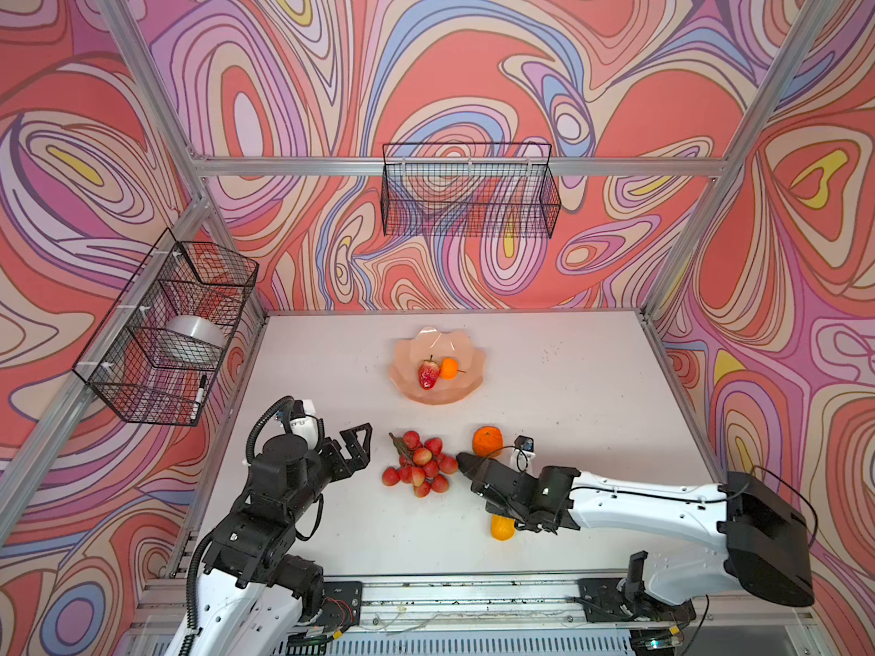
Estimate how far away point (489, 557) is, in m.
0.802
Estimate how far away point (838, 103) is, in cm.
68.9
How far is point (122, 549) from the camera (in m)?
0.717
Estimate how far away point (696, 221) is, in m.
1.030
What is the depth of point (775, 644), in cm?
72.3
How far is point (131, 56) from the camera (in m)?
0.742
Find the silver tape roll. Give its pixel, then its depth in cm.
(193, 337), 71.6 cm
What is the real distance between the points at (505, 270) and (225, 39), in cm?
80.5
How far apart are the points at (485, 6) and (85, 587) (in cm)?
119.3
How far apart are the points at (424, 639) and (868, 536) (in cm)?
73.0
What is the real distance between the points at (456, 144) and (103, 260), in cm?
72.1
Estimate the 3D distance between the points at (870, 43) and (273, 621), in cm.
126.7
